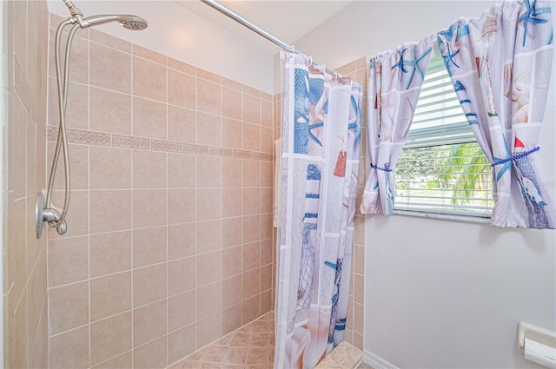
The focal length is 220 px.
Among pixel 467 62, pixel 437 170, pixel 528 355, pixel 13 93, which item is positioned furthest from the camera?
pixel 437 170

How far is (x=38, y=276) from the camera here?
2.65 ft

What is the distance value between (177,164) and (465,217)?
1.70 metres

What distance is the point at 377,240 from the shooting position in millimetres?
1429

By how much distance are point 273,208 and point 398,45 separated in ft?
5.02

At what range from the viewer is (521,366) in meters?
0.96

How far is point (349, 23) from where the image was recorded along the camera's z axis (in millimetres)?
1560

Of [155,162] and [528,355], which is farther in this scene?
[155,162]

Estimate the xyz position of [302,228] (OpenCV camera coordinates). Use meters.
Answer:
(0.13, 0.24, 1.20)

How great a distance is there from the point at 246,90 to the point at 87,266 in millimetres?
1636

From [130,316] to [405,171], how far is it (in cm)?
190

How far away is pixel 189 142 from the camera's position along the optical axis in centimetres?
156

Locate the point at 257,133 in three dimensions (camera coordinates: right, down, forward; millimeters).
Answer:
(-184, -463, 1987)

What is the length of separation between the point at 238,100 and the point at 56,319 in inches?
69.5

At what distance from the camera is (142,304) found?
1.38 meters

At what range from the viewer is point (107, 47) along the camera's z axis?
4.10 feet

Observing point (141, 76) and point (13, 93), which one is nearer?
point (13, 93)

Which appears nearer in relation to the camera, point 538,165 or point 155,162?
point 538,165

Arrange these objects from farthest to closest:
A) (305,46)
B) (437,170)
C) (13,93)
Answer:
(305,46)
(437,170)
(13,93)

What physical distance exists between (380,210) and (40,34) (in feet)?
6.01

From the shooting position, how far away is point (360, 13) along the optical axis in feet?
4.89

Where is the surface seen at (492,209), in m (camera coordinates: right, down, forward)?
(1.01, 0.12, 1.03)

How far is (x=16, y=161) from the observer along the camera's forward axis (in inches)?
17.9
